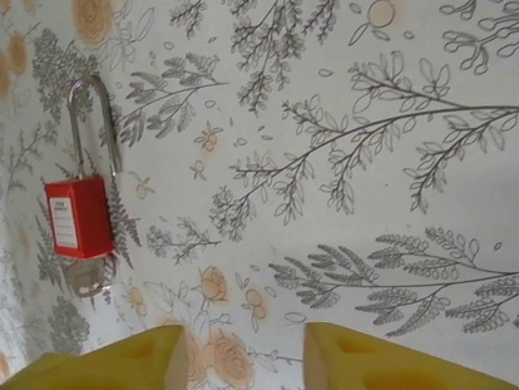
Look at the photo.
gap between jaw tips and the padlock (inches)?
My estimate: 8.2 in.
